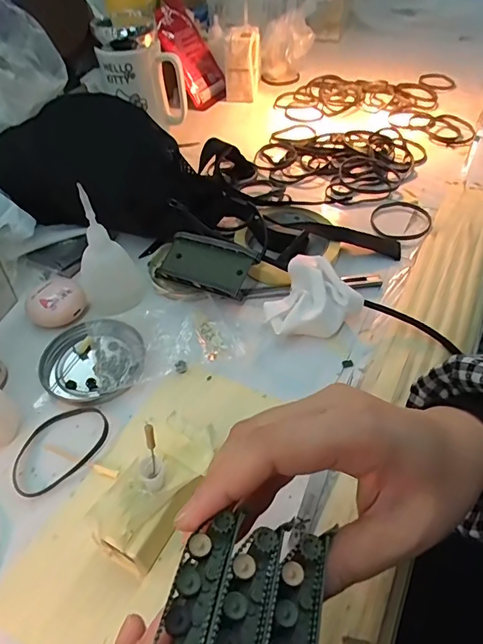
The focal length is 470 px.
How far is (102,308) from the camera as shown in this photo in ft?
1.302

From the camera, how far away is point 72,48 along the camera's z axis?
56.2cm

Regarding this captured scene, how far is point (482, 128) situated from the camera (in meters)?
0.614

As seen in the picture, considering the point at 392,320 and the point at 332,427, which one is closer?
the point at 332,427

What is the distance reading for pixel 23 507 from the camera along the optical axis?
29.2cm

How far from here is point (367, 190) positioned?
51.8 cm

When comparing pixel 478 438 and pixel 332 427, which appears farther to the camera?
pixel 478 438

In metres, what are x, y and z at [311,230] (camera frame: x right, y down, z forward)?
(0.066, -0.087, 0.439)

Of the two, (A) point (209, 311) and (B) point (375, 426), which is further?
(A) point (209, 311)

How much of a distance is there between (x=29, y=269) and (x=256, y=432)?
1.127 feet

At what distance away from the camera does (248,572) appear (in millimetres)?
163

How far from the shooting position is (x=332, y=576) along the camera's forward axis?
0.177m

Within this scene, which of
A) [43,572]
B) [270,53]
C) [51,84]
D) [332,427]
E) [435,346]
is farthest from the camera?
[270,53]

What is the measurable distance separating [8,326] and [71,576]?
0.734 feet

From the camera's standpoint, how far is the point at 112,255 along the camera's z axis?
1.235ft

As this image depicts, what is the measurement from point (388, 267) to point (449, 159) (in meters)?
0.232

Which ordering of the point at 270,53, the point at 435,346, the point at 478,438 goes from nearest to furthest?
the point at 478,438 → the point at 435,346 → the point at 270,53

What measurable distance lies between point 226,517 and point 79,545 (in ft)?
0.474

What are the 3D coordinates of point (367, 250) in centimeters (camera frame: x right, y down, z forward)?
(11.8, -6.8, 43.9)

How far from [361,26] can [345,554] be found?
1.080 metres

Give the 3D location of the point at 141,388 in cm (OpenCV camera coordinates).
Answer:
(-7.3, 4.8, 34.0)

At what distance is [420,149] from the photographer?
58.2cm

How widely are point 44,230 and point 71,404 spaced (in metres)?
0.210
